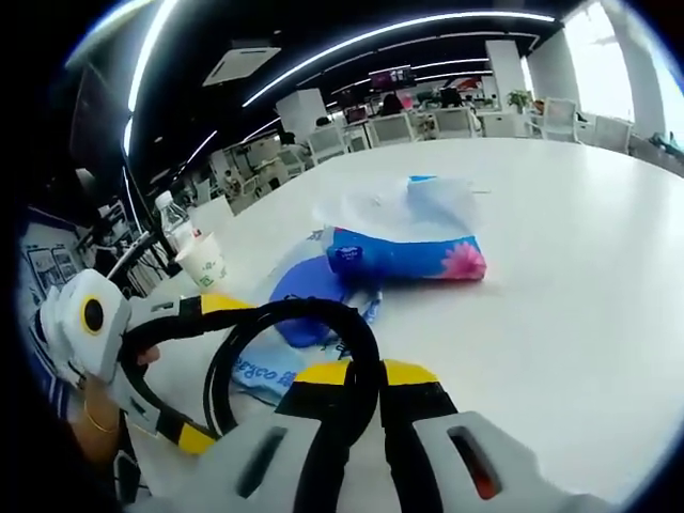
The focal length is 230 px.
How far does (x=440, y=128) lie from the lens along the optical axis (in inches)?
87.10

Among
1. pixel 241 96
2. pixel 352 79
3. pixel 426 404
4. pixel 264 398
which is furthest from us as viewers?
pixel 352 79

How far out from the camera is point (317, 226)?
14.90 inches

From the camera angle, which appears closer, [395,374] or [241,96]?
[395,374]

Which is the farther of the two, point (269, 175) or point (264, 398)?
point (269, 175)

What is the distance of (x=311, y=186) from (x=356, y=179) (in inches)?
6.81

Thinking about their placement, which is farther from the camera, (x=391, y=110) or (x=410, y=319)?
(x=391, y=110)

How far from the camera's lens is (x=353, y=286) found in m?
0.21

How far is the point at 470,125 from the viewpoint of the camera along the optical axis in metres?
2.06

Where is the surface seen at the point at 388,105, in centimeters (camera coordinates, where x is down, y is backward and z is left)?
(-191.2, -230.7, -33.2)

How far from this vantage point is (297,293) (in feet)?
0.69

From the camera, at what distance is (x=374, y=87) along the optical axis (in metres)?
2.58

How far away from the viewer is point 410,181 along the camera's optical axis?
18.1 centimetres

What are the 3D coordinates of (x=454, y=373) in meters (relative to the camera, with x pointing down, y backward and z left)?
(0.073, -0.123, -0.060)

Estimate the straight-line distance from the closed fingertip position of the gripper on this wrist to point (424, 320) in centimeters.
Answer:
5.4

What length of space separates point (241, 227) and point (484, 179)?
605mm

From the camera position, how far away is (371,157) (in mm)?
790

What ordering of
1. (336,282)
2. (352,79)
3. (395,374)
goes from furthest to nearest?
(352,79) > (336,282) > (395,374)

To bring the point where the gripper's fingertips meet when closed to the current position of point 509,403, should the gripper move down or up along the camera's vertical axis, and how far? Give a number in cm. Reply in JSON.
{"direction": "down", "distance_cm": 2.9}

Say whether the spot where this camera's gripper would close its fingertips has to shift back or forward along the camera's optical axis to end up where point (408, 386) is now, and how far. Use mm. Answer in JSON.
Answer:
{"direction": "back", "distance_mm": 48}

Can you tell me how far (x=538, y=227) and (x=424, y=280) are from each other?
6.31 inches

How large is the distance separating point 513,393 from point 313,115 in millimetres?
5291

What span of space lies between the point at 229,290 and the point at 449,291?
293 mm

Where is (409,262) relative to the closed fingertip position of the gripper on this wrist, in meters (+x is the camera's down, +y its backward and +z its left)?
(-0.053, -0.050, -0.027)

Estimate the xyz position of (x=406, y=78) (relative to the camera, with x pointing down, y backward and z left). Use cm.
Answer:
(-254.8, -237.0, -63.2)

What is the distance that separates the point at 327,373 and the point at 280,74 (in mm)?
4988

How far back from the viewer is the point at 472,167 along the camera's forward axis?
0.41 m
